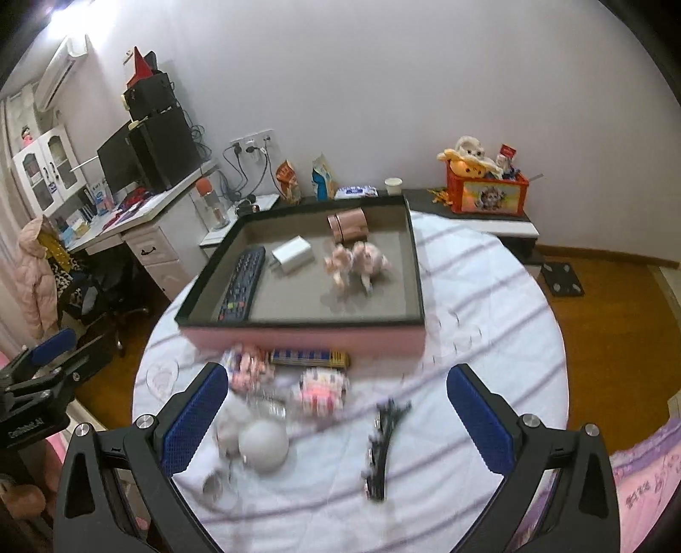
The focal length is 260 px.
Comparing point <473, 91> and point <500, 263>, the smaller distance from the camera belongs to point <500, 263>.
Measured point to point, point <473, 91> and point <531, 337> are 1.09 metres apart.
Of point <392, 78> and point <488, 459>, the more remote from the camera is point <392, 78>.
